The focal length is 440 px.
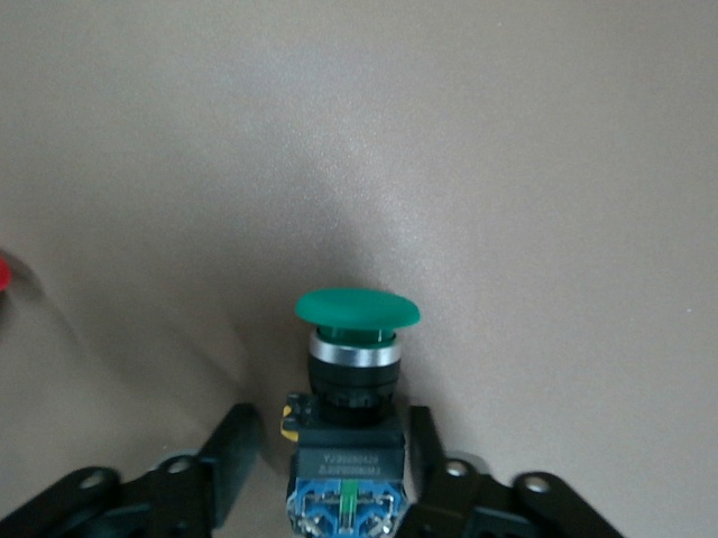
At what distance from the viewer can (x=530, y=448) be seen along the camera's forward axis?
0.164 metres

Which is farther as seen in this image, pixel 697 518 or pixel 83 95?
pixel 697 518

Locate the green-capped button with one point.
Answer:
(356, 309)

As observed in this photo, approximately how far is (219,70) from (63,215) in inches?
2.76

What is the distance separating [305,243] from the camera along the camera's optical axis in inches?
5.91

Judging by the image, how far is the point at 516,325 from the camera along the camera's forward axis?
16.0 cm

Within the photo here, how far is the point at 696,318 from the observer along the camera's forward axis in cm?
16.8

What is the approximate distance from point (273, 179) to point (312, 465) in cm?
9.3

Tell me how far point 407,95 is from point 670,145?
0.102 metres

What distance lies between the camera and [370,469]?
0.431 feet

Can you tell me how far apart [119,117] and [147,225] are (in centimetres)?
3.6

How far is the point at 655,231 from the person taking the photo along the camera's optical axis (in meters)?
0.164

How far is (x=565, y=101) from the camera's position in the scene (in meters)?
0.157

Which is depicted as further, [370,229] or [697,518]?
[697,518]

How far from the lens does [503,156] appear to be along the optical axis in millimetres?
155

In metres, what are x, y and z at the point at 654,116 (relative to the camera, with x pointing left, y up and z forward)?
(-0.110, 0.058, 0.161)

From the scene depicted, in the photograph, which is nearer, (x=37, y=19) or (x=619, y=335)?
(x=37, y=19)

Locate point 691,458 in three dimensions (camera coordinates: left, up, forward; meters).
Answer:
(-0.132, -0.075, 0.172)
